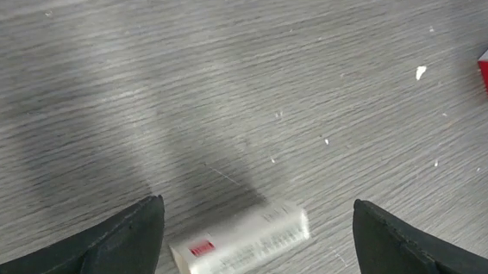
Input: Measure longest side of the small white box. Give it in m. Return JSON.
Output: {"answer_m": 0.063}
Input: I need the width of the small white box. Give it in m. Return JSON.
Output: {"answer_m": 0.027}
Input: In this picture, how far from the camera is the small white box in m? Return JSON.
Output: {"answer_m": 0.162}
